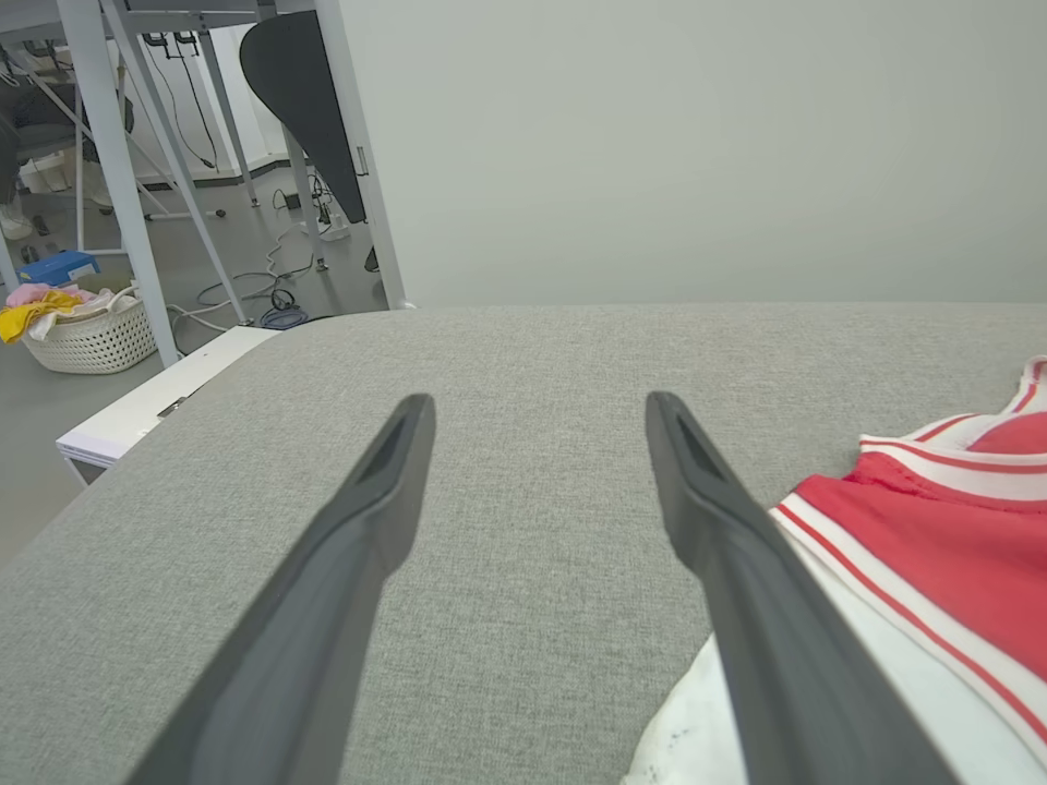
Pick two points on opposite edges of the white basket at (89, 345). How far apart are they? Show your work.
Real size: about 12.8 cm
Opposite edges: (82, 319), (98, 373)
Size in the image = sqrt((98 - 82)^2 + (373 - 319)^2) = 56 px
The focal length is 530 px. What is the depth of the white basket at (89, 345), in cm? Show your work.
Depth = focal length * real size / size in the image = 530 * 12.8 / 56 = 121.1 cm
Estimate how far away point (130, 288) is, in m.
1.161
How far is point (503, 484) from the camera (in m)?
0.269
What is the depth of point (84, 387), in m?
1.191
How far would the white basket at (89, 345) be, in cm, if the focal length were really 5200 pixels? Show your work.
Depth = focal length * real size / size in the image = 5200 * 12.8 / 56 = 1188.6 cm
